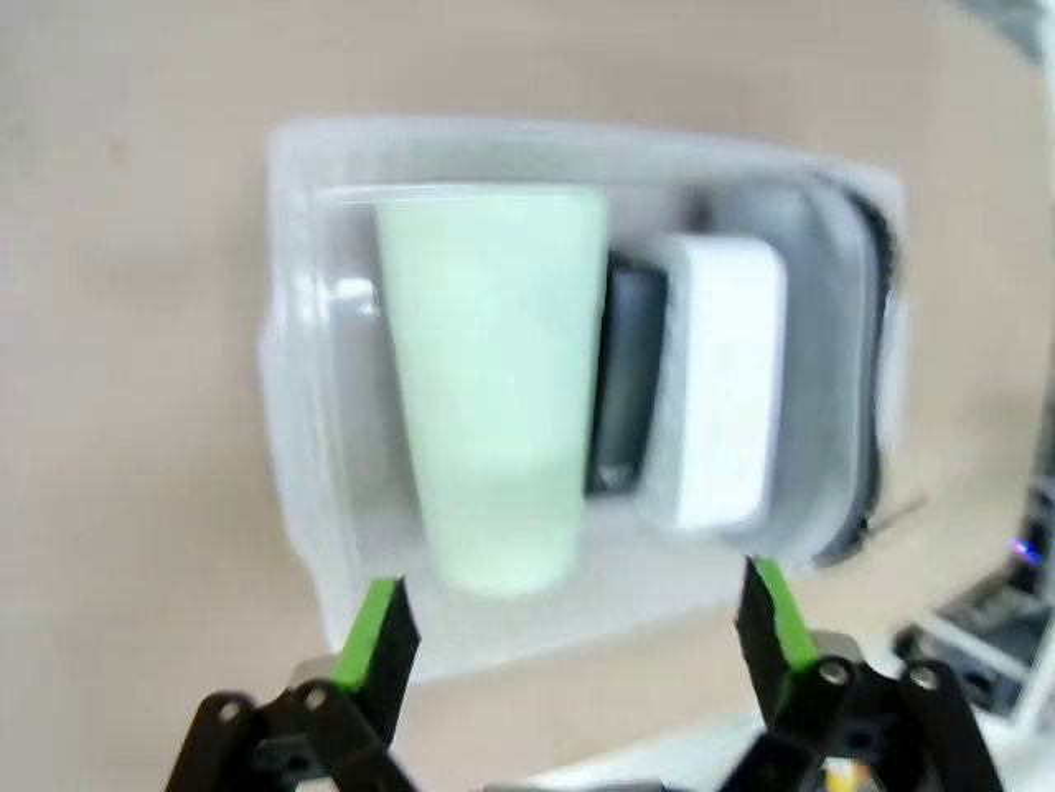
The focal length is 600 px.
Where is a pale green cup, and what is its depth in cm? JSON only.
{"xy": [492, 271], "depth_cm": 21.0}
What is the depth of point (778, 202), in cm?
24.6
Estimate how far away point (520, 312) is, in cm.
21.7
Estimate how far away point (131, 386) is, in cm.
23.1
